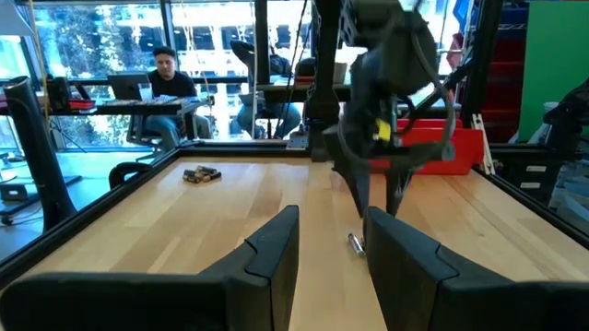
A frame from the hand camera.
From the camera's viewpoint, the closer of the surface at x=116, y=97 and the surface at x=288, y=277 is the surface at x=288, y=277.
Straight-line distance, the surface at x=229, y=158 to the surface at x=149, y=74: seventy-six inches.
Of the surface at x=229, y=158 and the surface at x=169, y=195, the one with the larger depth is the surface at x=229, y=158.
For the surface at x=541, y=62 versus the surface at x=149, y=74, the deeper object is the surface at x=149, y=74.
The image puts the surface at x=523, y=194 at a depth of twenty-one inches.
